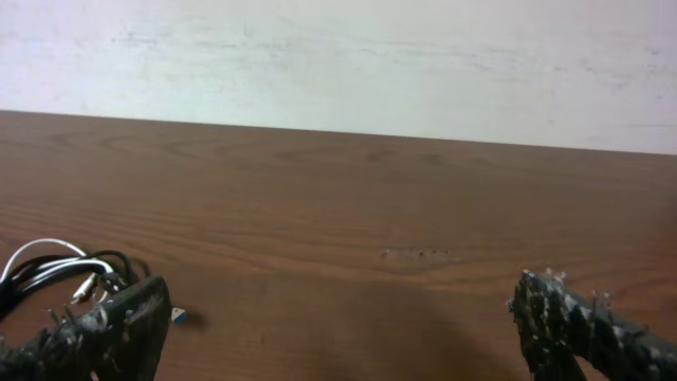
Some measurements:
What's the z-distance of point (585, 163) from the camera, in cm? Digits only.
53.6

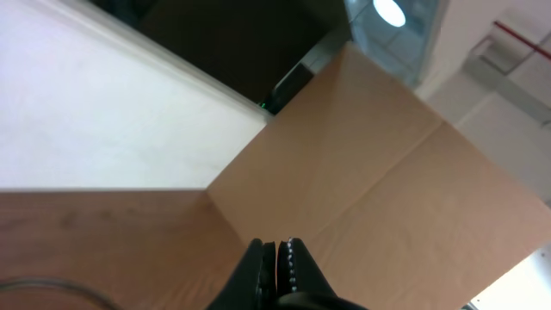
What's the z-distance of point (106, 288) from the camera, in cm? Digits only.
52.9

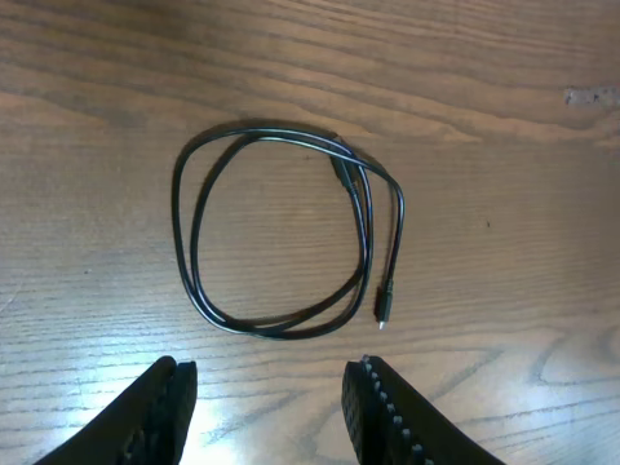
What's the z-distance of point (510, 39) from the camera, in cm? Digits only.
36.8

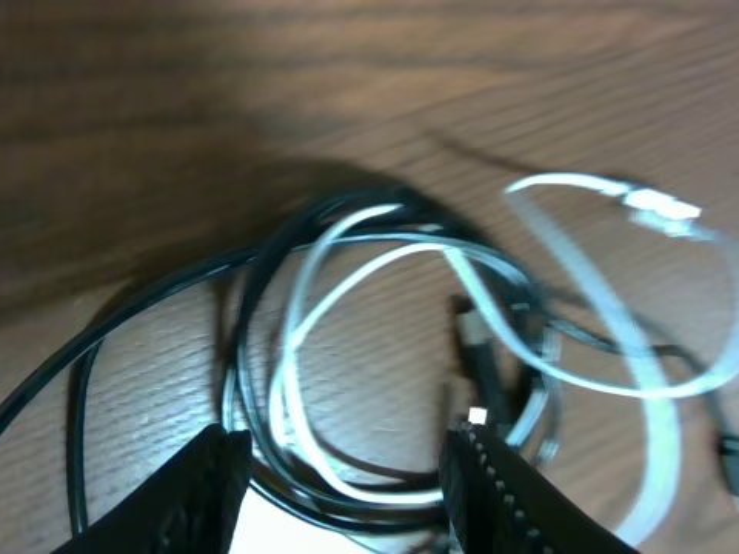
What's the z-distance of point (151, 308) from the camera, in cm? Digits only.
14.3

